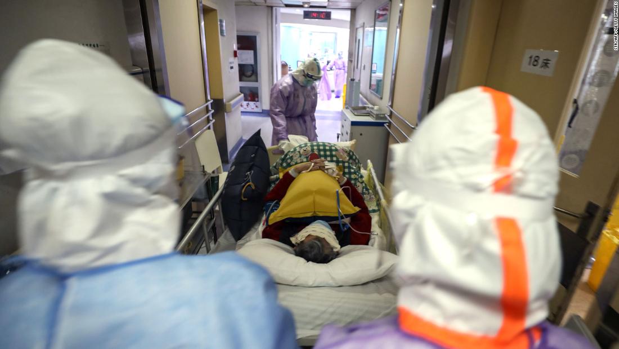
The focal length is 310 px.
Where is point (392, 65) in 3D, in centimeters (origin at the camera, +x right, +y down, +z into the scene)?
(96, -127, 355)

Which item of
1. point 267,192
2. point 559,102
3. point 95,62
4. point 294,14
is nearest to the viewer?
point 95,62

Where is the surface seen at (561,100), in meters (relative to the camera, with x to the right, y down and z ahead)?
(1.18, -0.35, 1.43)

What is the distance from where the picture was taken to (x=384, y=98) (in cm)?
402

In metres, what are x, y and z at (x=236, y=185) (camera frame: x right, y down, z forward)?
(-0.48, 0.07, 1.99)

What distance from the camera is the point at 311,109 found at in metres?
3.74

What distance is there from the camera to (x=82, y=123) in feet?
1.77

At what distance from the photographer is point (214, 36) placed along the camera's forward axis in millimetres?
4176

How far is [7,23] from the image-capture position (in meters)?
1.25

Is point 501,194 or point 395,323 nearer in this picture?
point 501,194

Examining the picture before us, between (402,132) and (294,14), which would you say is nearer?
(402,132)

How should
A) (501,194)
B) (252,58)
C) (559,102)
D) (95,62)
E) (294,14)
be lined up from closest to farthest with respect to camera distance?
(501,194) < (95,62) < (559,102) < (252,58) < (294,14)

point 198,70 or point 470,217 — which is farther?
point 198,70

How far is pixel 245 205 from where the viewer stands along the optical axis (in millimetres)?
1963

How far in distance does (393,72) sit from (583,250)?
2640 millimetres

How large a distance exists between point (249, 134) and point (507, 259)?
6001 millimetres

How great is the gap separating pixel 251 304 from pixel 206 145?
1532mm

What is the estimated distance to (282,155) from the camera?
251cm

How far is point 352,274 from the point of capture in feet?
4.78

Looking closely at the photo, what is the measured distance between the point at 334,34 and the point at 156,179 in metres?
11.7

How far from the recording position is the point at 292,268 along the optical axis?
1.46 m

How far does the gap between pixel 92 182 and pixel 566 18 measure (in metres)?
1.94

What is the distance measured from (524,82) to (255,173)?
5.66ft
